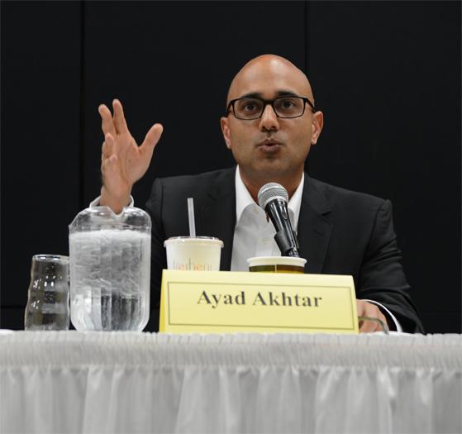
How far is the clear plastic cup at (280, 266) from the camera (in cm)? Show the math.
Opposite edges: (248, 263), (305, 265)
Physical span ≈ 8.4 cm
Span in the image = √((305 - 248)² + (265 - 263)²) = 57 px
Focal length ≈ 2130 px
Distance from the camera = focal length · physical span / span in the image = 2130 · 8.4 / 57 = 313.9 cm
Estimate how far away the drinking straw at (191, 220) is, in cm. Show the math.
Opposite edges: (190, 197), (192, 237)
Physical span ≈ 6.4 cm
Span in the image = √((192 - 190)² + (237 - 197)²) = 40 px
Distance from the camera = focal length · physical span / span in the image = 2130 · 6.4 / 40 = 340.8 cm
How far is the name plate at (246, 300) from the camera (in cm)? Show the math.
Opposite edges: (160, 300), (356, 307)
Physical span ≈ 27.4 cm
Span in the image = √((356 - 160)² + (307 - 300)²) = 196 px
Distance from the camera = focal length · physical span / span in the image = 2130 · 27.4 / 196 = 297.8 cm
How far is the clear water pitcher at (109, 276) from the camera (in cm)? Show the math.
Opposite edges: (107, 207), (107, 331)
Physical span ≈ 18.1 cm
Span in the image = 331 - 207 = 124 px
Distance from the camera = focal length · physical span / span in the image = 2130 · 18.1 / 124 = 310.9 cm
